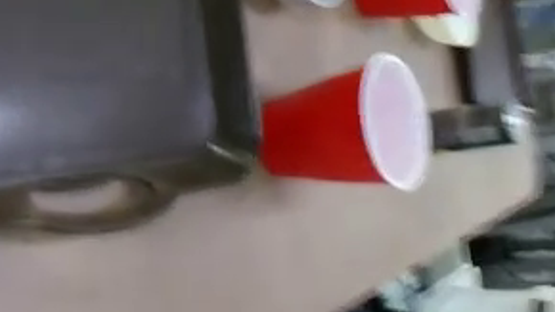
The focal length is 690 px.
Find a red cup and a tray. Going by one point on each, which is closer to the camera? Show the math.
Red cup: pixel (356, 127), depth ≈ 45.7 cm
Tray: pixel (44, 25), depth ≈ 34.8 cm
Comparison: 34.8 < 45.7
Closer: tray
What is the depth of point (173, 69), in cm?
44.0
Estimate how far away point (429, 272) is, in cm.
106.8
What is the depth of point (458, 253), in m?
1.160
